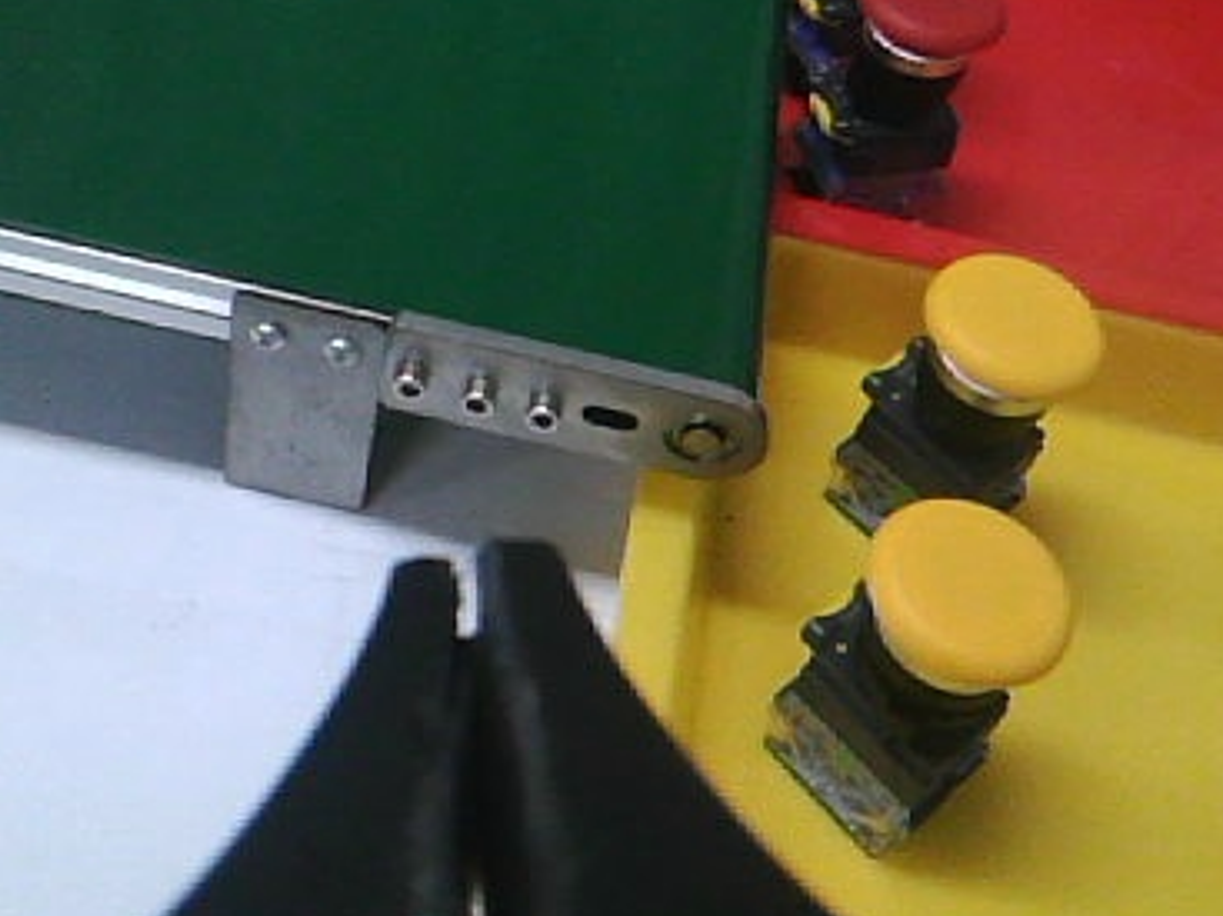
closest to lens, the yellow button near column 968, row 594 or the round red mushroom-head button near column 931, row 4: The yellow button
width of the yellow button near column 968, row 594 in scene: 1.4 inches
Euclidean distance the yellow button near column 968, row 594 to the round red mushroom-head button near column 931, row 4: 6.8 inches
